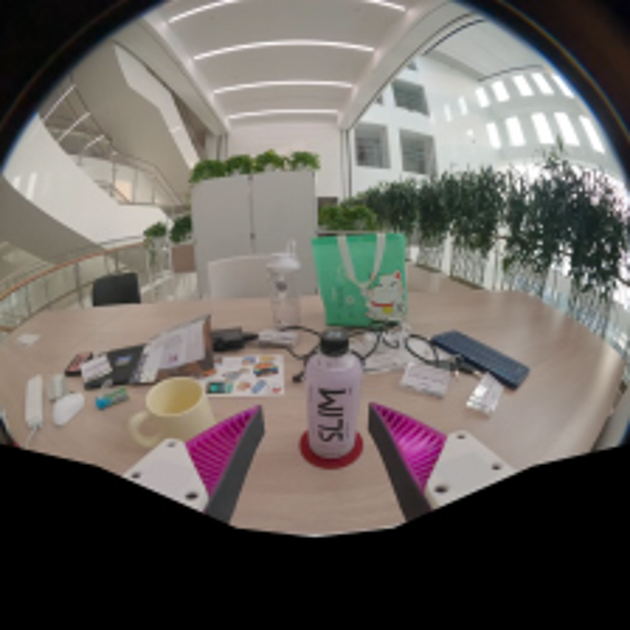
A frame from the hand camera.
please estimate depth for the standing bottle at pixel x=333, y=400
(in meters) Return JSON.
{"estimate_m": 0.26}
If you measured straight from the standing bottle at pixel x=333, y=400 to the spot at x=226, y=192 with a ruler, what would you get (meters)? Return JSON.
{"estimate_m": 2.95}
How far off is the spot at x=226, y=192 from whoever took this picture (meters)? Return JSON.
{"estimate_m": 2.53}
Between the spot at x=223, y=147 and the spot at x=428, y=420, what's the distance (meters)? Return JSON.
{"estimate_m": 8.14}
Length of the straight line joining the spot at x=206, y=142 and the spot at x=248, y=229 (meters)? Return JSON.
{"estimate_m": 5.91}
